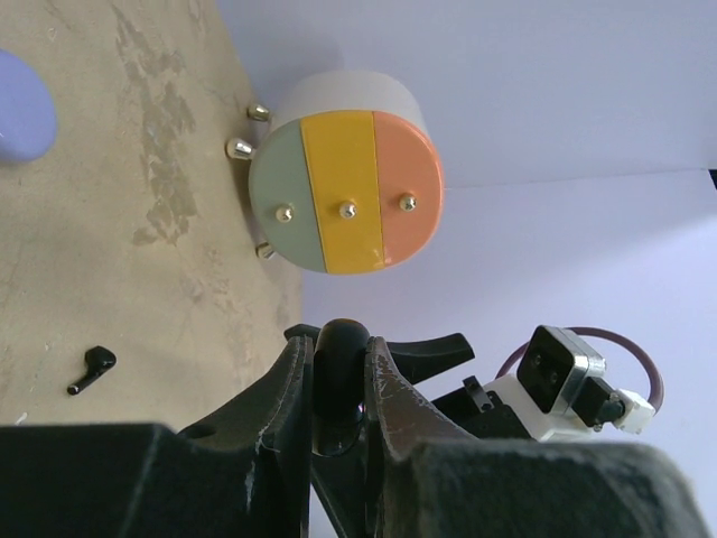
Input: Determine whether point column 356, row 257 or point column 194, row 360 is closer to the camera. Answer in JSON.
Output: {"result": "point column 194, row 360"}
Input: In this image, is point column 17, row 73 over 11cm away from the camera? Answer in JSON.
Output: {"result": true}
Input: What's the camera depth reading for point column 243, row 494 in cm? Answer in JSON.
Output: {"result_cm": 5.0}
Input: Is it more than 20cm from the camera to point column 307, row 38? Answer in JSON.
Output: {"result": true}
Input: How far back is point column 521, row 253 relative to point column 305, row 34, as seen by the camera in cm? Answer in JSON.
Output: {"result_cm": 36.2}
